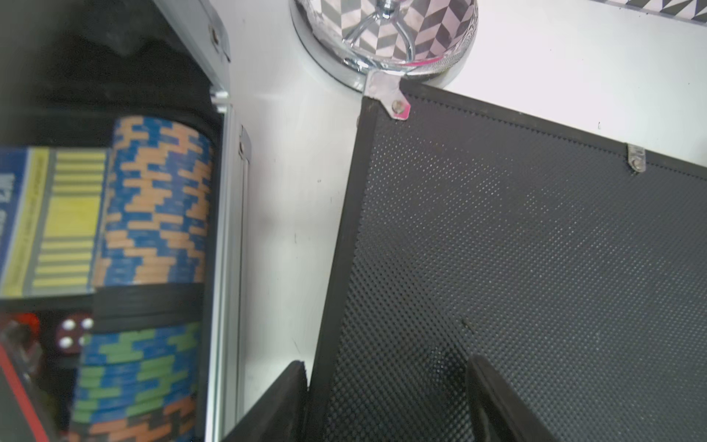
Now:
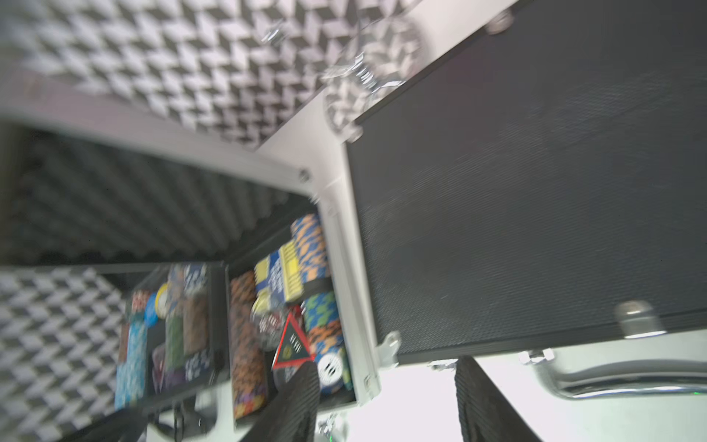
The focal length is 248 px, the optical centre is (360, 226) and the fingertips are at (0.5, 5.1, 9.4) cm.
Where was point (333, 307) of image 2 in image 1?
[194, 365]
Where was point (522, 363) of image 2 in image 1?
out of view
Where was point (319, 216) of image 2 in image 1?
[220, 143]
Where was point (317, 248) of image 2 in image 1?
[189, 211]
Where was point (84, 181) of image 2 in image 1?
out of view
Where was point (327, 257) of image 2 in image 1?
[210, 239]
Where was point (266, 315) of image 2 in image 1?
out of view
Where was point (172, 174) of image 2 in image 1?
out of view
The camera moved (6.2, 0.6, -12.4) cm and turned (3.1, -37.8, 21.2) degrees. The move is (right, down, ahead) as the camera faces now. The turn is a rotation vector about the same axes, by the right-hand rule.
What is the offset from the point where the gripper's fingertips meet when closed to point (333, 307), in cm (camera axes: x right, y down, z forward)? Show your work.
In image 1: (194, 365)
Lens distortion: small
Corrected for the turn = (194, 365) rotated by (-3.1, 37.8, -21.2) degrees = (428, 383)
Shift in x = 428 − 333 = 95 px
Pixels from centre = 428 − 360 = 68 px
Depth = (focal length × move right − pixels from centre × move ahead) ÷ shift = (248 × 6.2 − 68 × (-12.4)) ÷ 95 = (1537.6 − (-843.2)) ÷ 95 = 2380.8 ÷ 95 = 25.1 cm
Right of the camera ≈ -2.7 cm
Down from the camera ≈ 7.7 cm
Offset = (right, down, depth) − fingertips = (-2.7, 7.7, 25.1) − (0.5, 5.1, 9.4) = (-3.2, 2.6, 15.7) cm
Between the fingers? no
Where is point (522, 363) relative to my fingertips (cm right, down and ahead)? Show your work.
In image 1: out of view, so can't triangulate
Depth by eye ≈ 18.3 cm
Right of the camera ≈ 12.0 cm
Down from the camera ≈ 9.5 cm
Offset = (right, down, depth) − fingertips = (12.0, 9.5, 18.3) − (0.5, 5.1, 9.4) = (11.5, 4.4, 8.9) cm
Between the fingers? no
